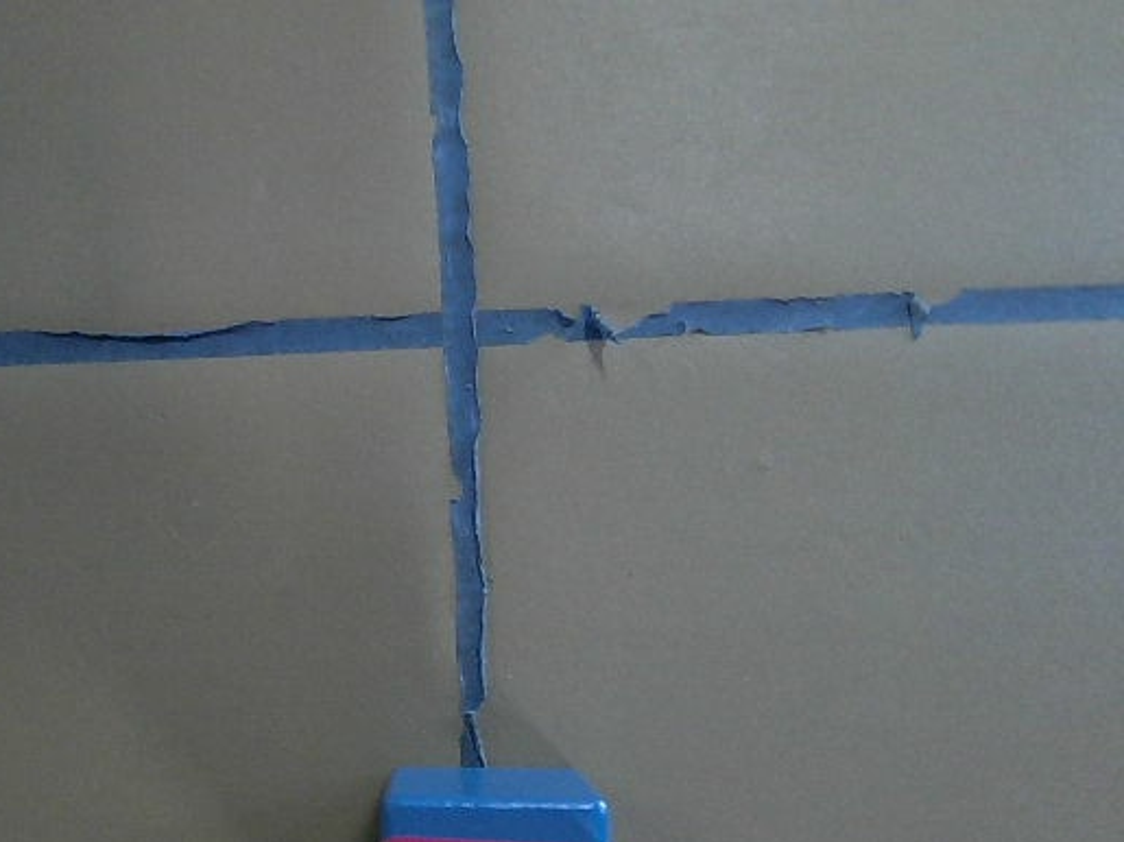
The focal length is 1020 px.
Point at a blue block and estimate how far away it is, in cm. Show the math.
Pixel: (509, 806)
Edge pixels: (385, 798), (608, 809)
Apparent size = √((608 − 385)² + (809 − 798)²) = 223 px
Actual size ≈ 4.9 cm
Distance = focal length × actual size ÷ apparent size = 1020 × 4.9 ÷ 223 = 22.4 cm
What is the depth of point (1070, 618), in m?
0.27
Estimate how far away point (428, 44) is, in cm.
28.8
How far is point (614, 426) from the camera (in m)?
0.28
